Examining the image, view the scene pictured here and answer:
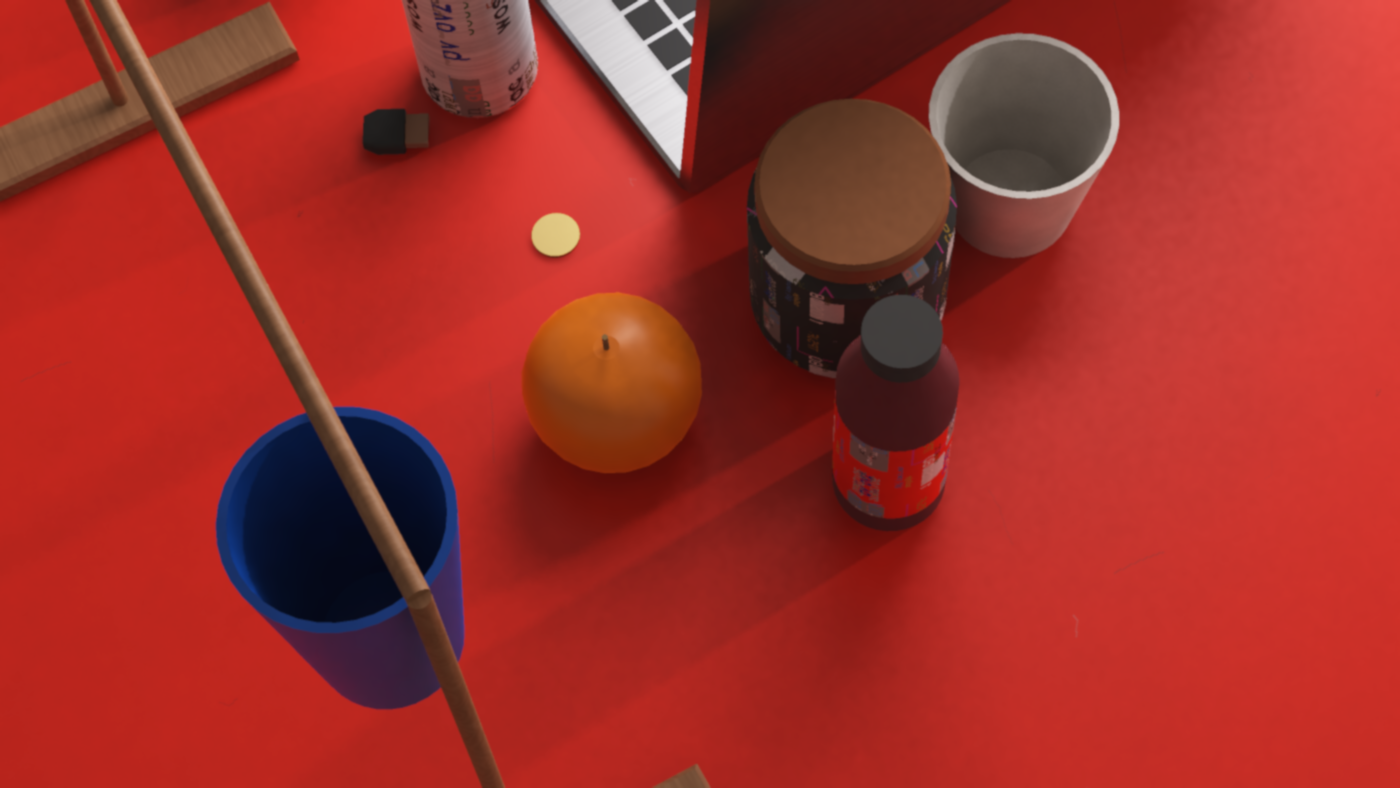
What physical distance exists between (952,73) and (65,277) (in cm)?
39.7

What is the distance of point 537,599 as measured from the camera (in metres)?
1.075

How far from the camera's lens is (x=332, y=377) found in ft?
3.670

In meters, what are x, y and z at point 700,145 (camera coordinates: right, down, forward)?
(0.000, -0.104, 1.093)

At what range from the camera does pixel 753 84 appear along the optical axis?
1067mm

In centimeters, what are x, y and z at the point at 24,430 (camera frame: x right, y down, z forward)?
(-28.9, 1.6, 111.3)

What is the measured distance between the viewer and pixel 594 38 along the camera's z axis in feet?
3.836

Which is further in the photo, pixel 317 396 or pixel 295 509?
pixel 295 509

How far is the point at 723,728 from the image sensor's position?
1.050 meters

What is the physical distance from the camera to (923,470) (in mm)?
1027

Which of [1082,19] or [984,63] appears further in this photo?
[1082,19]

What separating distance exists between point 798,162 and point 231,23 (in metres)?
0.298

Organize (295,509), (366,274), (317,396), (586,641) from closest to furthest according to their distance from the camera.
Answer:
(317,396), (295,509), (586,641), (366,274)

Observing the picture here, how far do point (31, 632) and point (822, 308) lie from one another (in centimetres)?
35.3

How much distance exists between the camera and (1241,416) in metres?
1.097

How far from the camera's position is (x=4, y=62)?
46.78 inches

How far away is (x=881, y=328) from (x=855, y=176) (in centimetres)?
9.6
